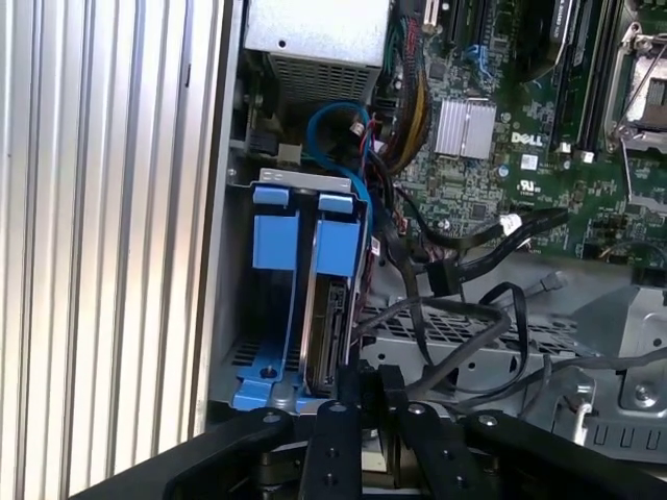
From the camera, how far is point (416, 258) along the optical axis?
0.339m

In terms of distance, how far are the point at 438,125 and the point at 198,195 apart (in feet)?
0.679

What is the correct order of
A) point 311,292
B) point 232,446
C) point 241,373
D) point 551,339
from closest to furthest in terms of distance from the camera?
point 232,446 → point 311,292 → point 241,373 → point 551,339

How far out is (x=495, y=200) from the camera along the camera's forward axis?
338mm

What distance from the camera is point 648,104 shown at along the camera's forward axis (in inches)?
13.02

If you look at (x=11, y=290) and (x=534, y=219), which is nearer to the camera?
(x=534, y=219)

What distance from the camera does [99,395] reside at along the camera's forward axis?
372 millimetres

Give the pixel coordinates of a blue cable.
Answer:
(312,133)

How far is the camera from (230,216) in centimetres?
20.3

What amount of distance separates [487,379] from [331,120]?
19.8 centimetres

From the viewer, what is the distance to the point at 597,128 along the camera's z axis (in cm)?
32.3

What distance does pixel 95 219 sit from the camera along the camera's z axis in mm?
352

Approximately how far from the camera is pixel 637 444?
0.925 ft

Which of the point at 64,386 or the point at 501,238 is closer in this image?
the point at 501,238

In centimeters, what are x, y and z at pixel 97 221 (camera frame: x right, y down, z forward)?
(-20.4, -2.9, 35.2)

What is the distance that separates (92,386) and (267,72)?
1.070ft

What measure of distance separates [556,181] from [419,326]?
183 mm

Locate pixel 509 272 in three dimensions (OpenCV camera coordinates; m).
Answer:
(0.151, 0.015, 0.356)

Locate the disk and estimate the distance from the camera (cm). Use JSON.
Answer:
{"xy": [331, 335], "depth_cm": 21.3}
